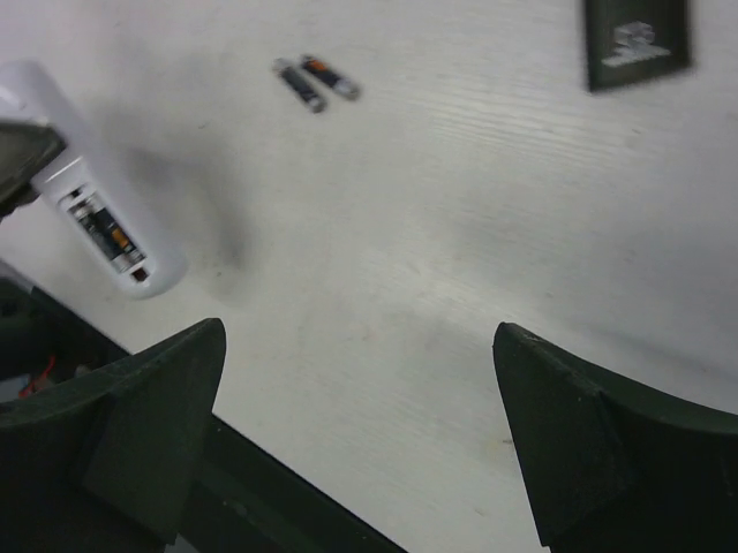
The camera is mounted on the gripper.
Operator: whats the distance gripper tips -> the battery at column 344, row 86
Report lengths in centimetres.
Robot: 16.5 centimeters.
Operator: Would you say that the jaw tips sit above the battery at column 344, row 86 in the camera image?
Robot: No.
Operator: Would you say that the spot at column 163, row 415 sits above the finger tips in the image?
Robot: No.
